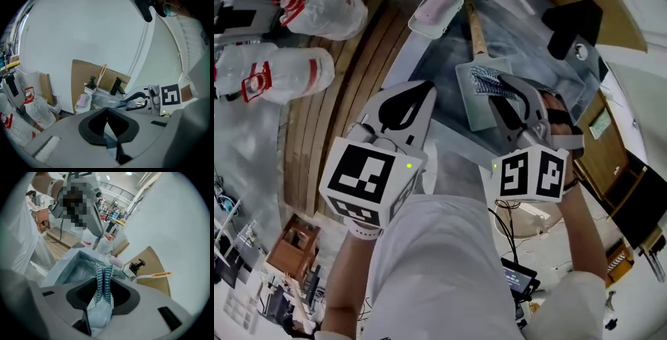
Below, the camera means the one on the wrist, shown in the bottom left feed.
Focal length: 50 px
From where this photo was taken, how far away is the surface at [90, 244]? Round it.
approx. 88 cm
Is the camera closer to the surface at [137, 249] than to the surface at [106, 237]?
yes
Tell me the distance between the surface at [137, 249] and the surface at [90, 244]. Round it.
approx. 75 cm
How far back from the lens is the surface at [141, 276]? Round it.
approx. 25 cm
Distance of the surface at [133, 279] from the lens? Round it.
approx. 28 cm
